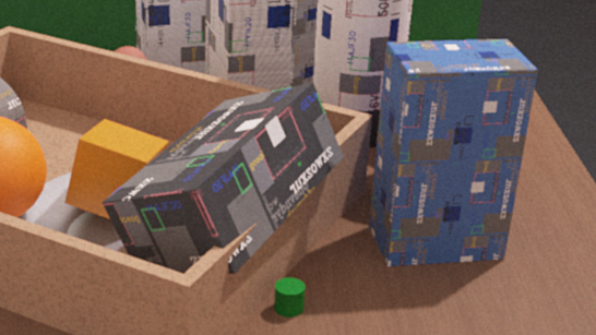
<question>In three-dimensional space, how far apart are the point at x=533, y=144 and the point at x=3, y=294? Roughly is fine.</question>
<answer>54 cm</answer>
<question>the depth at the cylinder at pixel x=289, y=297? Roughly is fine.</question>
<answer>73 cm</answer>
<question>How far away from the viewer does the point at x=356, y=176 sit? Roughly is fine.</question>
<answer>88 cm</answer>
